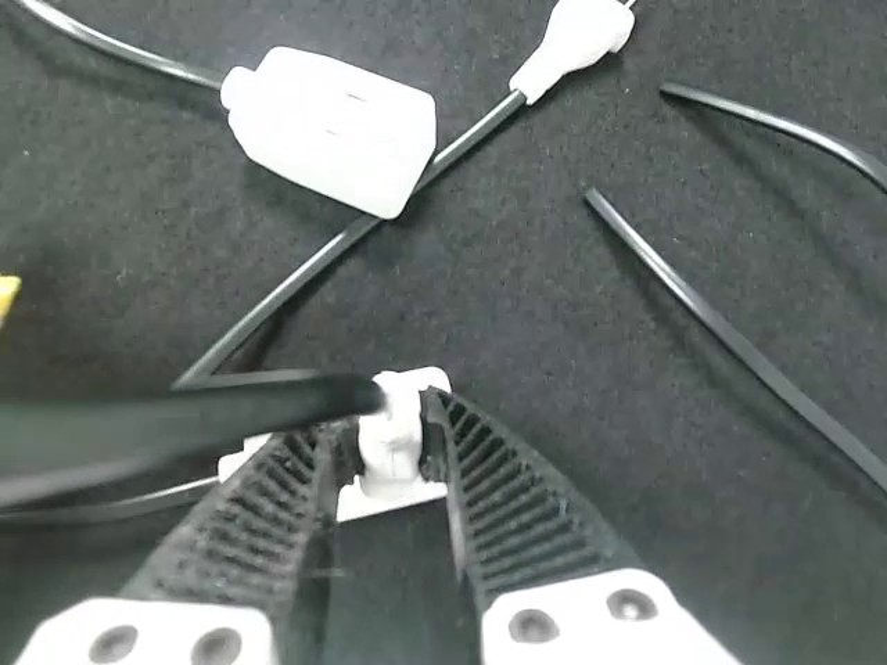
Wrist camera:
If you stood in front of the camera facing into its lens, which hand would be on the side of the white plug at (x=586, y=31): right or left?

left

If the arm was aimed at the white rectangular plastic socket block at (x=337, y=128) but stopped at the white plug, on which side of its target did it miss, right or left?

right

